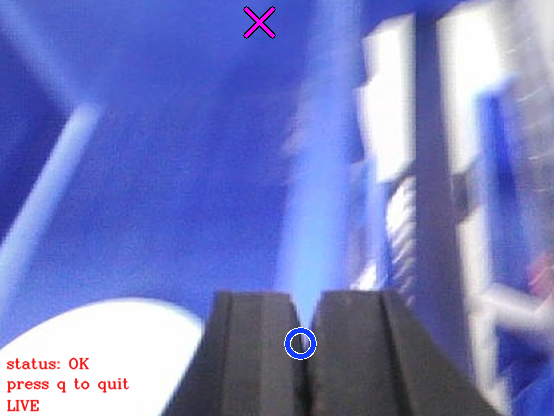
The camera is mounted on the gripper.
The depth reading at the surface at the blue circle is 104 mm.
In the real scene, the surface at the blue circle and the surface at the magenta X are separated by 533 mm, point to point.
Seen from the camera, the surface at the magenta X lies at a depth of 608 mm.
